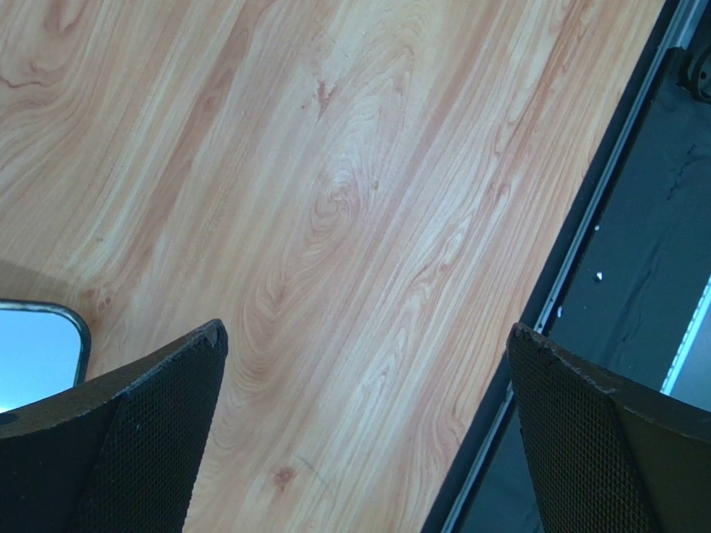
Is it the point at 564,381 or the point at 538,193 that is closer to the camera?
the point at 564,381

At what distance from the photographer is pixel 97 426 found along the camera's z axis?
0.257 feet

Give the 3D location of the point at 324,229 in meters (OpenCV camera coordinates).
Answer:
(-0.021, -0.025, 0.332)

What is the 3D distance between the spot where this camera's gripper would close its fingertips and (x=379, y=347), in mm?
201

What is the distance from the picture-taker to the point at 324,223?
1.087 feet

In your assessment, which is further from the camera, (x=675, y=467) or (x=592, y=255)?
(x=592, y=255)

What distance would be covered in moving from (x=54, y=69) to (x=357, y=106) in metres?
0.186

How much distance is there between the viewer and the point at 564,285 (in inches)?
14.67

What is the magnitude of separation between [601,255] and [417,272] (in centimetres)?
15.3

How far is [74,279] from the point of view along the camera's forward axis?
0.302 meters

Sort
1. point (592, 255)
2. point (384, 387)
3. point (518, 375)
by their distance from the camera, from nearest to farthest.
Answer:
point (518, 375) → point (384, 387) → point (592, 255)

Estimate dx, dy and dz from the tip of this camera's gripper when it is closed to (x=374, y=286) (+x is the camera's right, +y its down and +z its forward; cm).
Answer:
(1.0, -0.6, 19.3)

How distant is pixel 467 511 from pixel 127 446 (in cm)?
34.9

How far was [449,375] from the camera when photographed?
0.359m

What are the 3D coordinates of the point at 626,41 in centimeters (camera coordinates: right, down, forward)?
(21.1, -17.6, 36.8)

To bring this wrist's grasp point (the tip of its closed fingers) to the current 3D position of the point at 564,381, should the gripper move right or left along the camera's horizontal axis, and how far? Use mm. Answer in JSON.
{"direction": "right", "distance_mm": 42}

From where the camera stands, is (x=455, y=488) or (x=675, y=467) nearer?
(x=675, y=467)

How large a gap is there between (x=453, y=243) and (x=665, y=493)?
29.0 cm

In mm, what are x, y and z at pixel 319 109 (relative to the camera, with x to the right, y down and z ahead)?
(-24, -105, 325)

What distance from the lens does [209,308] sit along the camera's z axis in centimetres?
32.0

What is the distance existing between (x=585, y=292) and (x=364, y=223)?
0.187m

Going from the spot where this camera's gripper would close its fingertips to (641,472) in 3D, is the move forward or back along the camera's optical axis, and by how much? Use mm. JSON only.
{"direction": "back", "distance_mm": 76}

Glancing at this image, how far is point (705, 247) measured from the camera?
39.3cm

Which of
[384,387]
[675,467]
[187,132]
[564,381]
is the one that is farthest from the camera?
[384,387]

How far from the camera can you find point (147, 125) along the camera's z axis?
0.304 m

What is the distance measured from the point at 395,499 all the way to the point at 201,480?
141 mm

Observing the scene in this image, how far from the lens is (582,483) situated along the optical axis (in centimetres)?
9.3
